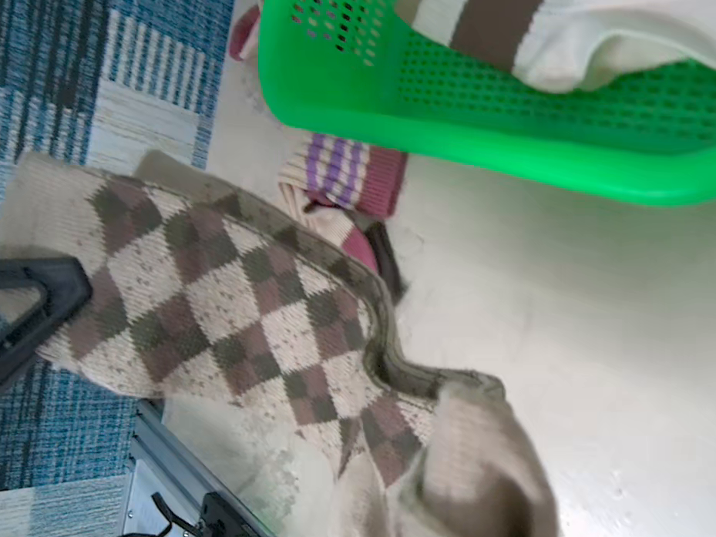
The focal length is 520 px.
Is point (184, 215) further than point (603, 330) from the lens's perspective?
No

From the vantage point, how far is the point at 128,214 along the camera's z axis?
0.225m

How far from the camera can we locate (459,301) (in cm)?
37.0

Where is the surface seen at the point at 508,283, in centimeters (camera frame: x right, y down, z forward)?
(10.3, 1.0, 34.0)

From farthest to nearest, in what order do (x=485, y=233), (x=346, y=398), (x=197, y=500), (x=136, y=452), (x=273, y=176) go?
(x=136, y=452), (x=197, y=500), (x=273, y=176), (x=485, y=233), (x=346, y=398)

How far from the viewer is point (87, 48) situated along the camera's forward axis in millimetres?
666

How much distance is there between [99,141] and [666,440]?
66.6cm

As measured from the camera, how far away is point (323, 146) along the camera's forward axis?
487mm

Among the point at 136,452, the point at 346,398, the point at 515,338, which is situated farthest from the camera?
the point at 136,452

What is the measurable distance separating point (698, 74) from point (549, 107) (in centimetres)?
9.2

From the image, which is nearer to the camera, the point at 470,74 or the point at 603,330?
the point at 603,330

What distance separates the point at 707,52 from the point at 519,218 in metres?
0.137

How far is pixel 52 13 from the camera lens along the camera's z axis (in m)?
0.644

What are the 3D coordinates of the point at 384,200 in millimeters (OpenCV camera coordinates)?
(25, -50, 432)

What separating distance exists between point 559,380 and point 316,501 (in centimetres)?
26.6

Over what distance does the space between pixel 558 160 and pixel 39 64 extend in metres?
0.607

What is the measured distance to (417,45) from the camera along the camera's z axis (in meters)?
0.431

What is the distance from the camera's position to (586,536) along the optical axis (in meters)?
0.274

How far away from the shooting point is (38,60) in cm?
64.3

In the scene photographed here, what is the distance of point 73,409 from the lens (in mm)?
729

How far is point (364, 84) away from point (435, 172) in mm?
101

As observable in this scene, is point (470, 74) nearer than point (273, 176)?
Yes

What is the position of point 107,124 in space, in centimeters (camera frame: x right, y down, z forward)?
(-27.5, -14.9, 69.0)
